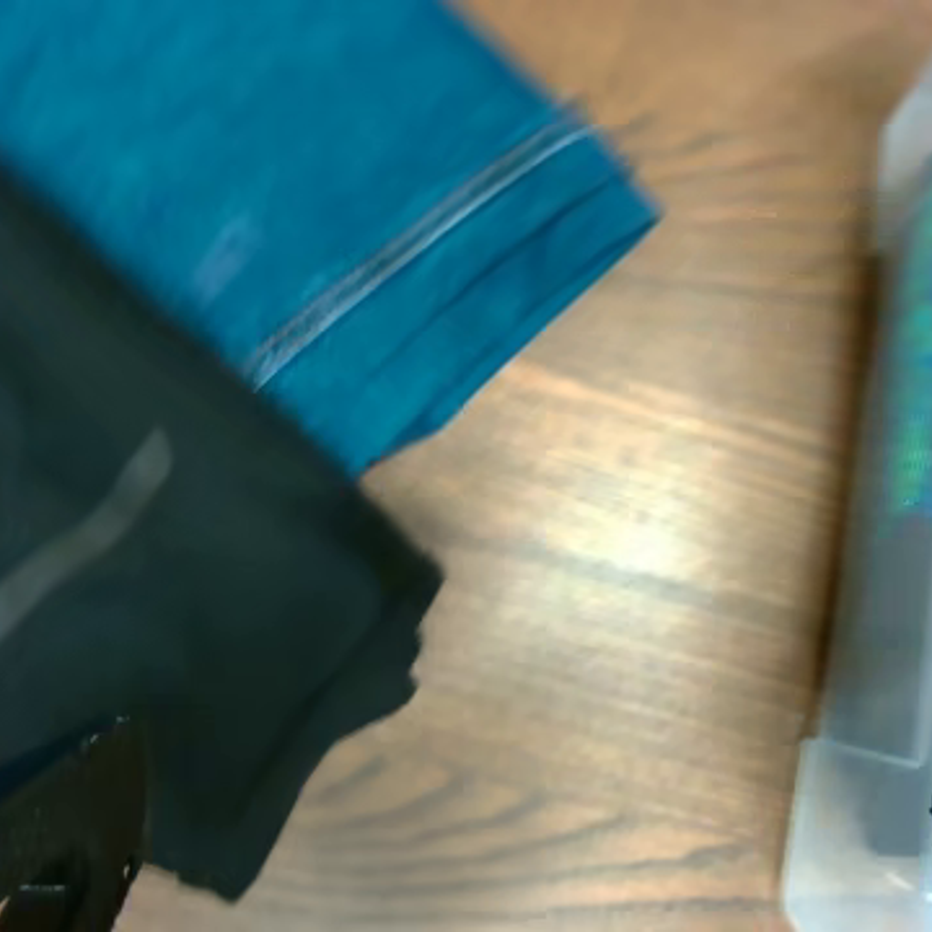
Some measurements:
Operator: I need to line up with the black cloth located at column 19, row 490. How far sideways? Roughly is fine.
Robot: The lateral move that lines the hand up with the black cloth located at column 19, row 490 is 7 in to the left.
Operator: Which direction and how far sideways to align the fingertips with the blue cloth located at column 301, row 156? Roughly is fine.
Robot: Measured sideways from the fingers, the position of the blue cloth located at column 301, row 156 is 3 in to the left.
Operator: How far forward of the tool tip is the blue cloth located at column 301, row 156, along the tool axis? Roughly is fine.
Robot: Counting only the direction the gripper points, the blue cloth located at column 301, row 156 is ahead of the jaw tips by 9 in.
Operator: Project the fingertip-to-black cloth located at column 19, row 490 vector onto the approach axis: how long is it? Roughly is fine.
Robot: The along-axis distance from the fingertips to the black cloth located at column 19, row 490 works out to 7 in.
